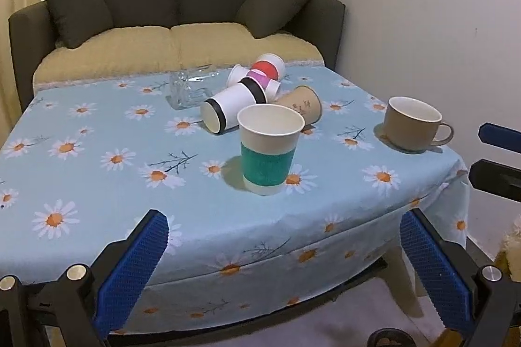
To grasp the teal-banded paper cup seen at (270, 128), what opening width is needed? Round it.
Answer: About 6 centimeters
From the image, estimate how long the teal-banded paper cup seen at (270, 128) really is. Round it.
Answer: About 11 centimeters
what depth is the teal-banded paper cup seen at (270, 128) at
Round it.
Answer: About 32 centimeters
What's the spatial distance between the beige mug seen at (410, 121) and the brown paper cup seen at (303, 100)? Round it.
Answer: About 18 centimeters
